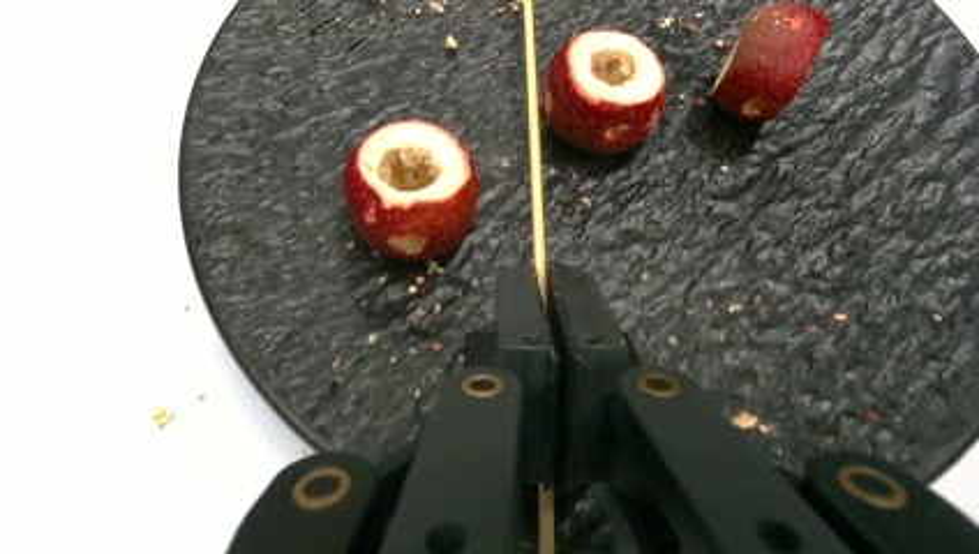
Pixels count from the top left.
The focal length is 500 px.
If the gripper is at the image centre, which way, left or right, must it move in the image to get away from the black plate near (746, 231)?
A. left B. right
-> A
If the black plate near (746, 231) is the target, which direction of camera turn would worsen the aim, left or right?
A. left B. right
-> A
